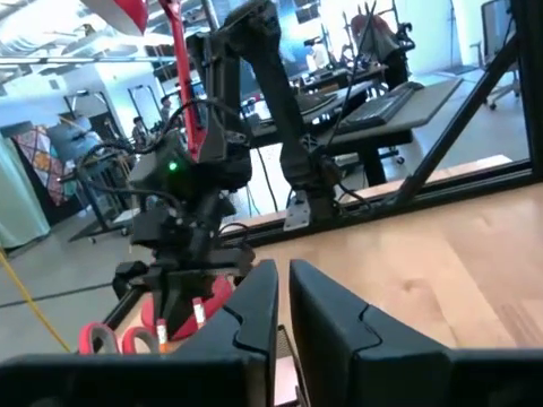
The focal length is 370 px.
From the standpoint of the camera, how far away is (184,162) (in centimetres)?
44.7

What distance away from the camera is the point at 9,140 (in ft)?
15.353

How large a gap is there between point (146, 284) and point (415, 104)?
1042mm

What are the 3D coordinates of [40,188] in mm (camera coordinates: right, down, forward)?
(-3200, -211, 4819)

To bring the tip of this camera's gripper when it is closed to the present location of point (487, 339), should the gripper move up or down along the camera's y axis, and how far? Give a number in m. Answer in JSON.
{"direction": "down", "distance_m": 0.111}

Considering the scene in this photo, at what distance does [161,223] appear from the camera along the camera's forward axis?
383 millimetres

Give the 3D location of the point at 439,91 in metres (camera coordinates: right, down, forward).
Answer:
(0.570, -0.384, 1.294)

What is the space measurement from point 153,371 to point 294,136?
617mm

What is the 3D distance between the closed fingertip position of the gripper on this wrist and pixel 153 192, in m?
0.328

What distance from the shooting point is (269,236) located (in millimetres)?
727

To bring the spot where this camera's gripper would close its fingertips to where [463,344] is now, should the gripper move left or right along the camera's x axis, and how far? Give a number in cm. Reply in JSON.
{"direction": "right", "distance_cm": 18.3}

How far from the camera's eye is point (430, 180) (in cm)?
73.1

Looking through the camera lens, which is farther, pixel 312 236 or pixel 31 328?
pixel 31 328

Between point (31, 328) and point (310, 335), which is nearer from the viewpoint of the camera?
point (310, 335)

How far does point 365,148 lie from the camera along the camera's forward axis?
1092mm

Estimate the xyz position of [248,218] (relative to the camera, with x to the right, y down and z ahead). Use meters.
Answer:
(-0.056, 0.036, 0.852)

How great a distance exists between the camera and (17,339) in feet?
8.334

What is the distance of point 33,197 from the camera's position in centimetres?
477.8

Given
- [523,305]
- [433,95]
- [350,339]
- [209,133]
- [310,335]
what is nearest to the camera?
[350,339]

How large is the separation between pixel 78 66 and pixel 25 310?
3.233 meters

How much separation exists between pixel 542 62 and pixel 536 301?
367mm

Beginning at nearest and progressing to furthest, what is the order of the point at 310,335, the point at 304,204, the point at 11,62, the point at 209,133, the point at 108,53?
the point at 310,335 → the point at 209,133 → the point at 304,204 → the point at 11,62 → the point at 108,53

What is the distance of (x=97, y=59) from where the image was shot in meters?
4.650

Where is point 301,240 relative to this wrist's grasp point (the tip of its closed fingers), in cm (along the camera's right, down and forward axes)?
(5.3, 5.0, 59.5)

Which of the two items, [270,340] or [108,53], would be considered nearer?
[270,340]

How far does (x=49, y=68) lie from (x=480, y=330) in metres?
5.567

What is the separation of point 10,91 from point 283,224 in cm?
543.9
